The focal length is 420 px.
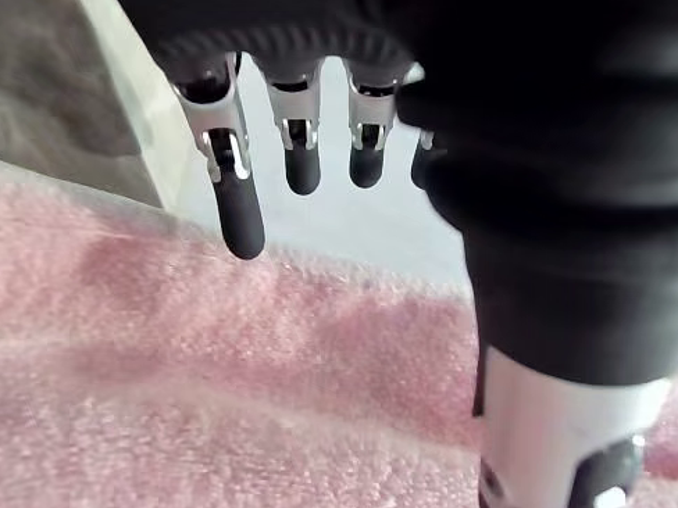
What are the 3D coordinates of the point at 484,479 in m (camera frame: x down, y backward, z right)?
(0.050, -0.095, 0.032)

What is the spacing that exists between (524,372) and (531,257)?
22 millimetres

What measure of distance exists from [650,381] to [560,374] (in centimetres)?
1.2

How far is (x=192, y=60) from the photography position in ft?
0.306

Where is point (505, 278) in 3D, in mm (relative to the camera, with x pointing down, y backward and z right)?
(4, -64, 25)

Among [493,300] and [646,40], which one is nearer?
[646,40]

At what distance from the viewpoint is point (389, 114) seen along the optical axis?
0.143 metres

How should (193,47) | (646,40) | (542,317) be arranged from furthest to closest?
(193,47), (542,317), (646,40)

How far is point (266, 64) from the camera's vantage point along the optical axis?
9.5 cm

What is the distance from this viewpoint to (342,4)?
2.62 inches

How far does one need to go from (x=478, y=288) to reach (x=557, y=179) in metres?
0.024

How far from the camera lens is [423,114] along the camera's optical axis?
62 mm

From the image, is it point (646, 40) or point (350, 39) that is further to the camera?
point (350, 39)

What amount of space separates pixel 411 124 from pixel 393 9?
0.054 ft

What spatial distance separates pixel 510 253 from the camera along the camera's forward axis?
60mm

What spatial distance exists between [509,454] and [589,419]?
21 millimetres

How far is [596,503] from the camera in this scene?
77 millimetres

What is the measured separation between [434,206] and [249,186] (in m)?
0.089

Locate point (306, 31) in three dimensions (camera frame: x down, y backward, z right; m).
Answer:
(-0.041, -0.077, -0.006)

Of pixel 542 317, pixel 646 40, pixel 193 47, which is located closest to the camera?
pixel 646 40

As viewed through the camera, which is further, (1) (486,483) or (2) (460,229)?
(1) (486,483)

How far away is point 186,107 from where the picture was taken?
11.9cm

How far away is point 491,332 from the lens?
7.3cm
